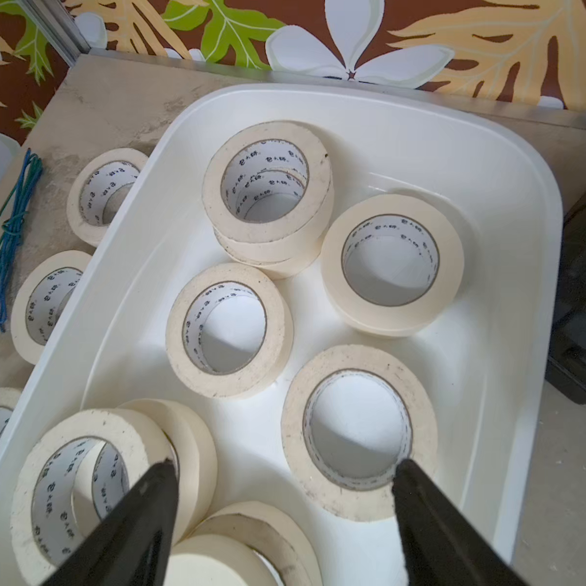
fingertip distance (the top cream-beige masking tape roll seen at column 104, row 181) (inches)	16.3
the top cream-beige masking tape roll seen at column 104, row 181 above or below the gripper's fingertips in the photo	above
